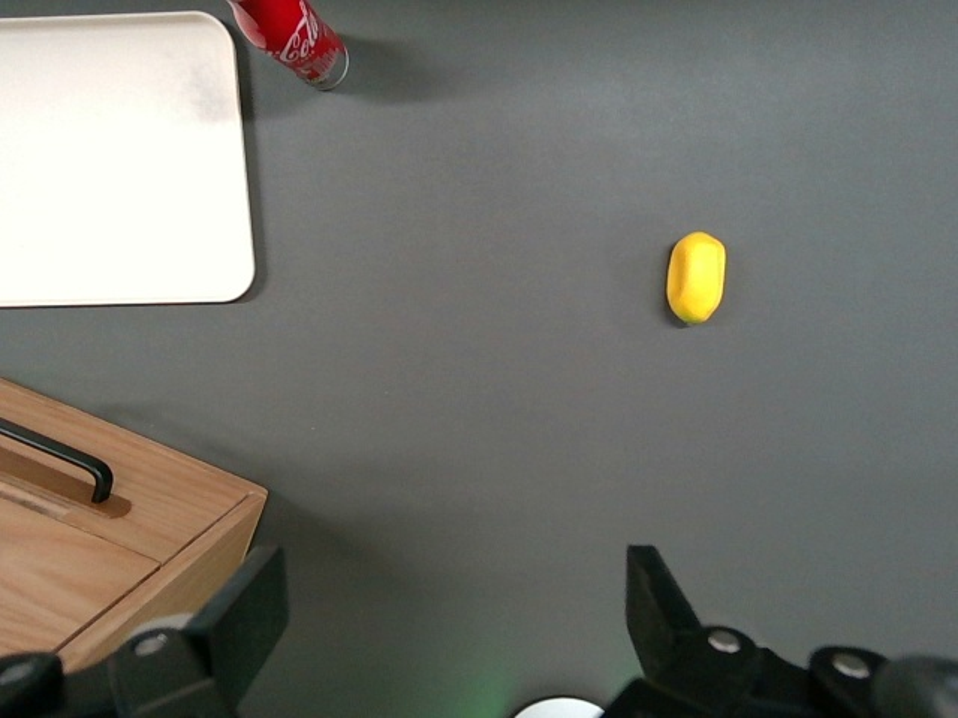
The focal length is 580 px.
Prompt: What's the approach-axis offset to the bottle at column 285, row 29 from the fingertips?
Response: Still 11.9 inches.

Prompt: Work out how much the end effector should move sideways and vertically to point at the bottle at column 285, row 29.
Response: I'd say 5.5 inches left and 10.3 inches up.

